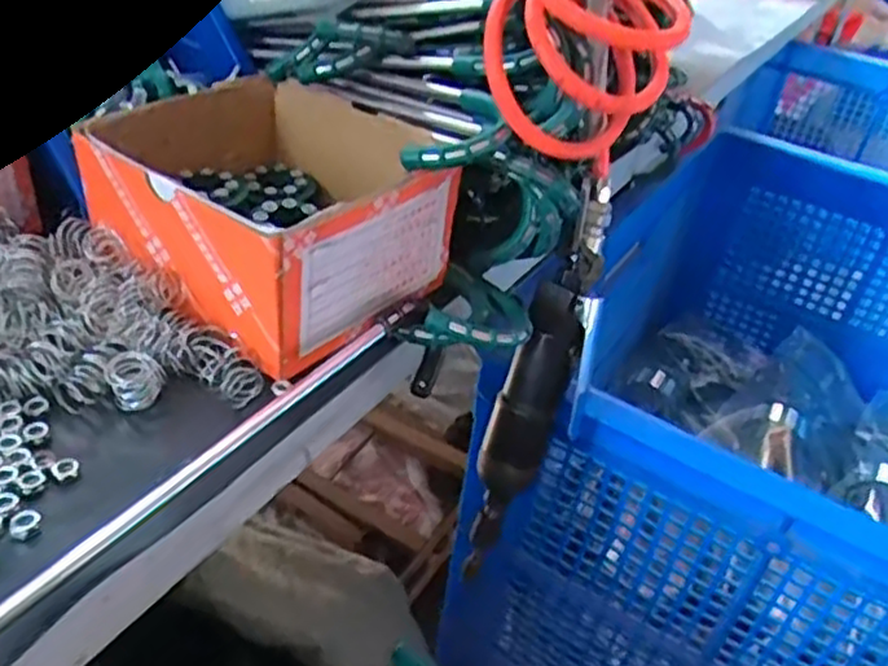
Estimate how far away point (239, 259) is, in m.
0.384
